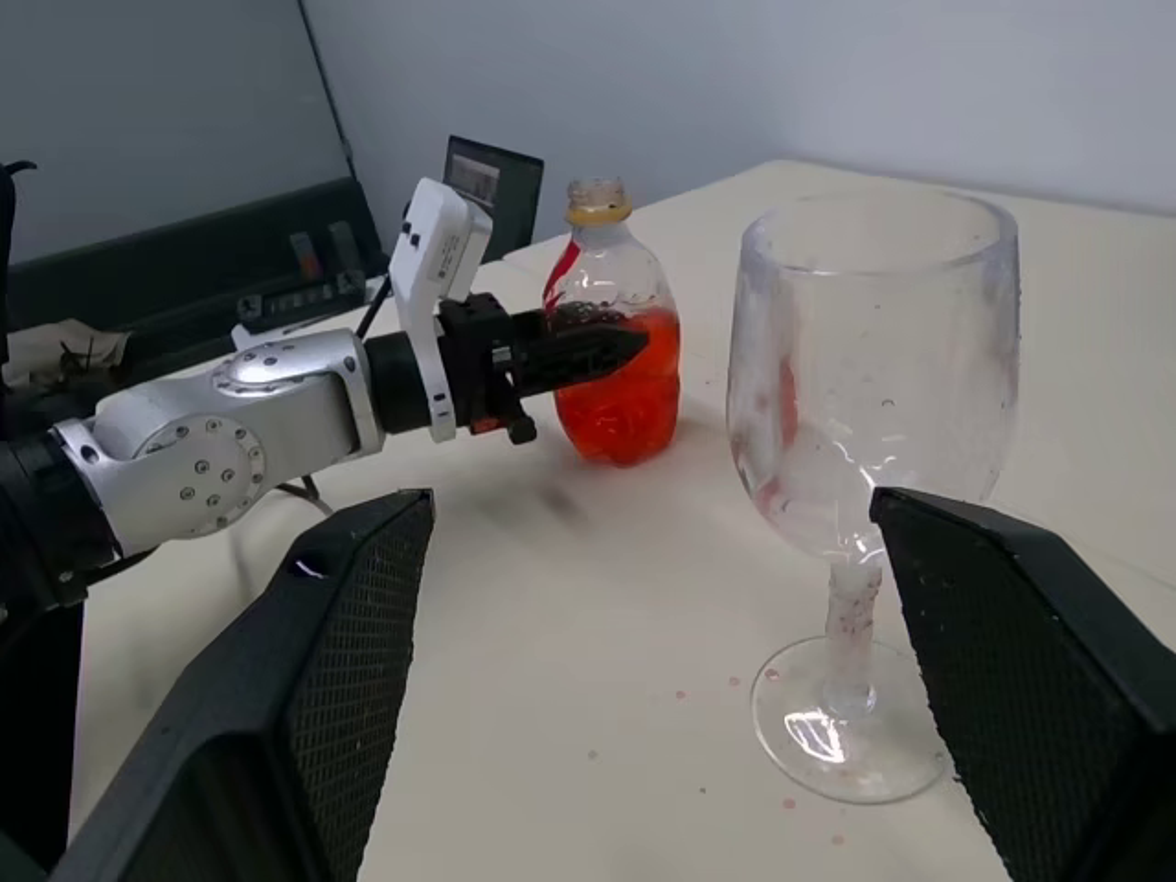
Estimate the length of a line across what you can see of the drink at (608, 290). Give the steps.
True span ≈ 14.6 cm
Endpoints: (595, 180), (629, 465)
Apparent span = √((629 - 595)² + (465 - 180)²) = 287 px
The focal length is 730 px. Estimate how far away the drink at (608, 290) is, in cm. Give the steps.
Distance from the camera = focal length · true span / apparent span = 730 · 14.6 / 287 = 37.1 cm
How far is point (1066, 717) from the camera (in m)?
0.064
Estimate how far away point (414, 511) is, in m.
0.094
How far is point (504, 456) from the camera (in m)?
0.421
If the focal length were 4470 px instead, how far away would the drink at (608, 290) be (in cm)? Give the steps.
Distance from the camera = focal length · true span / apparent span = 4470 · 14.6 / 287 = 227.4 cm
